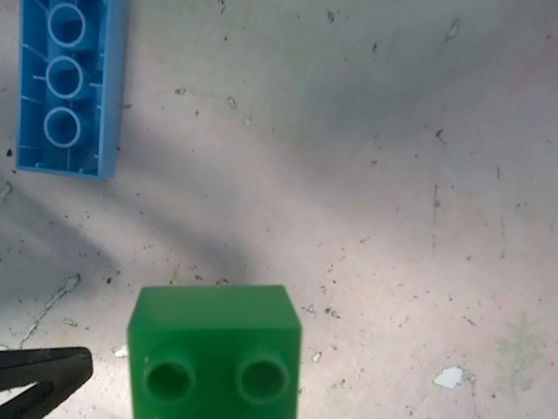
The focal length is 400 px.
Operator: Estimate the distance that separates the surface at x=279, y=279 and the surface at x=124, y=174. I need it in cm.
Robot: roughly 7.9 cm
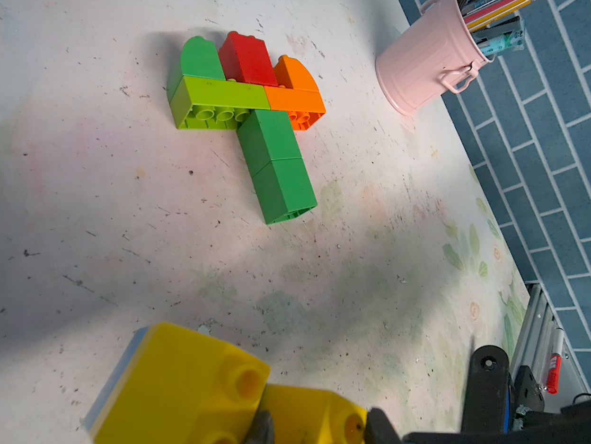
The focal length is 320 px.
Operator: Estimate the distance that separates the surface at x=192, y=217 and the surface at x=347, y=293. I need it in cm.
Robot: roughly 15.3 cm
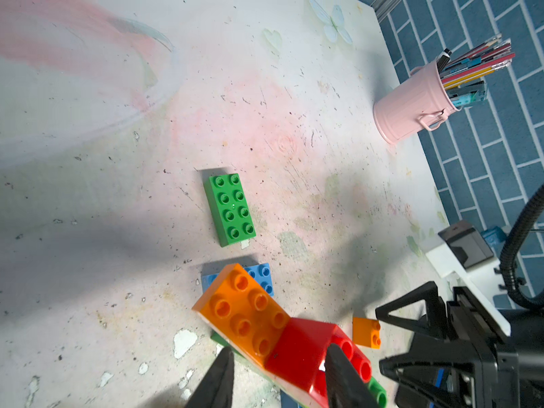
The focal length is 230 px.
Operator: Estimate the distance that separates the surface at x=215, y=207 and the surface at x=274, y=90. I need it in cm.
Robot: roughly 18.9 cm
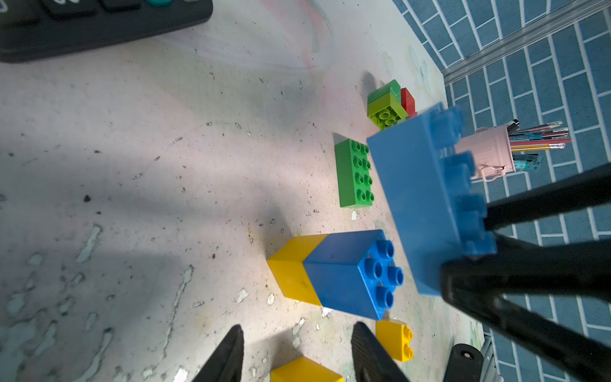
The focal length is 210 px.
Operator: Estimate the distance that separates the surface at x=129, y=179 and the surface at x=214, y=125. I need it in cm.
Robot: roughly 5.8 cm
